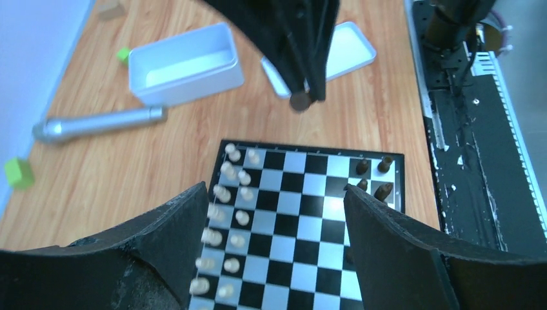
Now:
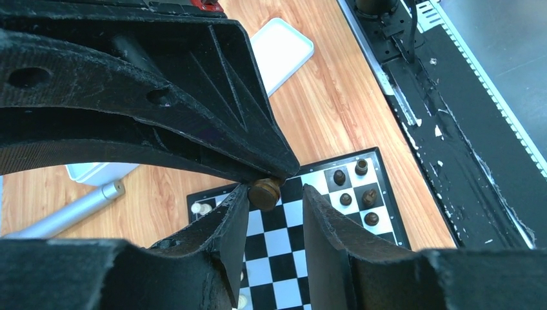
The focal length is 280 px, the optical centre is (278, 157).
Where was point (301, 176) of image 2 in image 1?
[329, 156]
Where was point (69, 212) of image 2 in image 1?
[112, 119]
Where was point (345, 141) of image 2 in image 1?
[376, 141]
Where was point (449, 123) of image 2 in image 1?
[472, 157]
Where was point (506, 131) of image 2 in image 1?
[521, 180]
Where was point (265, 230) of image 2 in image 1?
[281, 189]
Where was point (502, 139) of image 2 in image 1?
[516, 185]
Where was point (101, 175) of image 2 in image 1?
[153, 97]
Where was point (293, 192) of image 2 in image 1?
[316, 166]
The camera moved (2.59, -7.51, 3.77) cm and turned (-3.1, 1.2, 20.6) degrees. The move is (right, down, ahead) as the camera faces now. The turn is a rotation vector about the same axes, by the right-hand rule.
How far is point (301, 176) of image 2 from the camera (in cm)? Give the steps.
Match in image 1: (329, 156)
Lens distortion: small
Corrected for the turn = (329, 156) rotated by (3.1, -1.2, -20.6) degrees = (317, 124)
Shift in y = 124 − 176 = -52 px
Pixels from centre = 124 − 157 = -33 px
Depth = (focal length × move down − pixels from centre × move ahead) ÷ shift = (280 × (-7.51) − (-33) × 3.77) ÷ (-52) = (-2102.8 − (-124.41)) ÷ (-52) = -1978.39 ÷ (-52) = 38.0 cm
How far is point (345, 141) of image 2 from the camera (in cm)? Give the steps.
Match in image 1: (376, 141)
Lens distortion: small
Corrected for the turn = (376, 141) rotated by (3.1, -1.2, -20.6) degrees = (356, 94)
Shift in y = 94 − 141 = -47 px
Pixels from centre = 94 − 157 = -63 px
Depth = (focal length × move down − pixels from centre × move ahead) ÷ shift = (280 × (-7.51) − (-63) × 3.77) ÷ (-47) = (-2102.8 − (-237.51)) ÷ (-47) = -1865.29 ÷ (-47) = 39.7 cm
